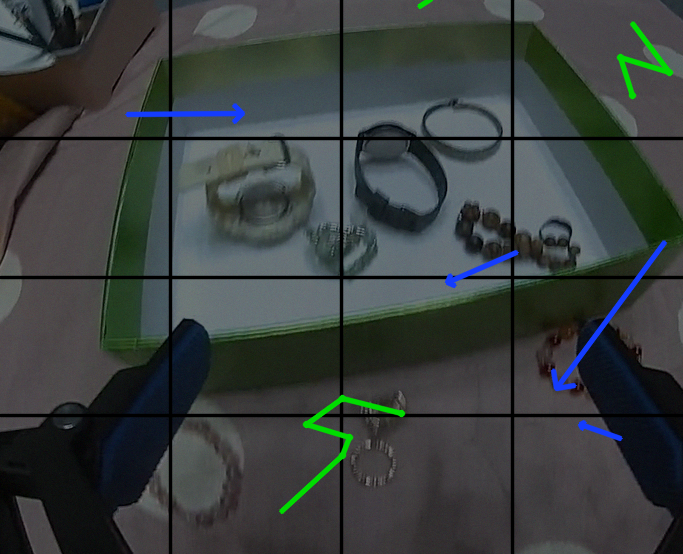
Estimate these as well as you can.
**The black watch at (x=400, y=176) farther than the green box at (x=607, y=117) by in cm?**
roughly 7.4 centimeters

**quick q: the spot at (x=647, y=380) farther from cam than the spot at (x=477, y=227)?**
no

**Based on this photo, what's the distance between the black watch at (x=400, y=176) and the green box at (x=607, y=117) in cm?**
roughly 14.1 centimeters

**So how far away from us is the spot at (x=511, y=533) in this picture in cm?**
roughly 18.6 centimeters

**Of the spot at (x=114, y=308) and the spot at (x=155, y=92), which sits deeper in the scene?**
the spot at (x=155, y=92)

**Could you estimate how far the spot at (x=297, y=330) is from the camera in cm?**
roughly 16.8 centimeters

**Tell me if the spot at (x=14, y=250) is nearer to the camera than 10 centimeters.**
no

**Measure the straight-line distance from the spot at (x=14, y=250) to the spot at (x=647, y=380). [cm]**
roughly 37.2 centimeters

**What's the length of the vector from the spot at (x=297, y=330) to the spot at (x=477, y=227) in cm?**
roughly 15.3 centimeters

